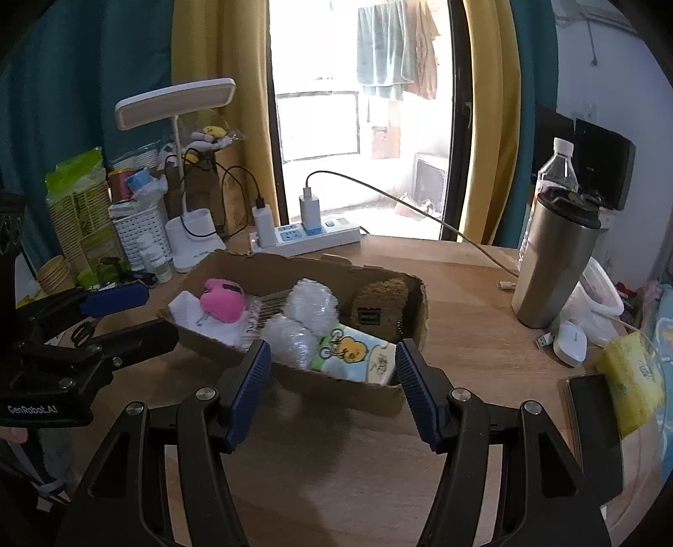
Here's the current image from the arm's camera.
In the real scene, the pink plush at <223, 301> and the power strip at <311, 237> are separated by 198 mm, point to point.
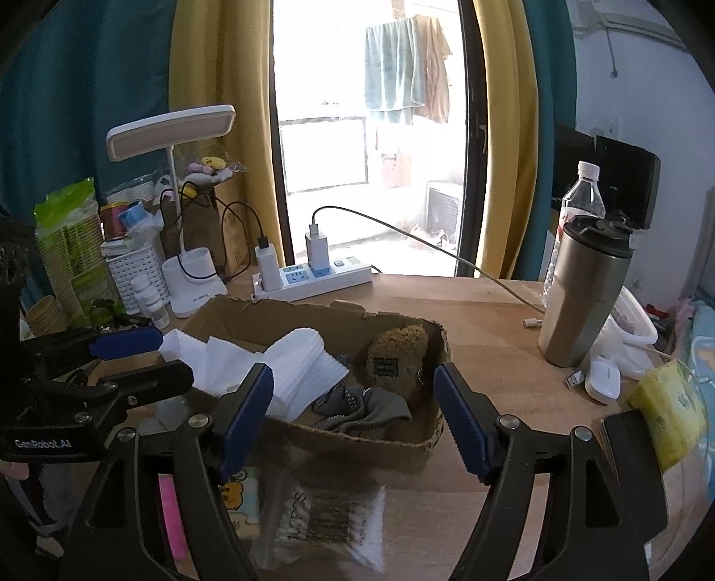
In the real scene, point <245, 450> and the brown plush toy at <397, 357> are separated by 177 mm, point to point.
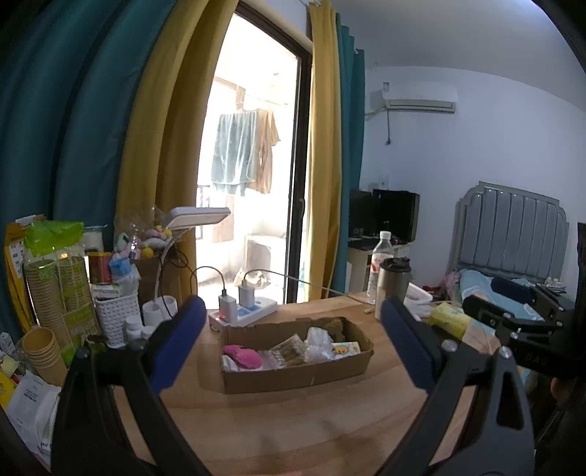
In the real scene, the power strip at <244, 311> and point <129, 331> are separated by 294 mm, point to point.
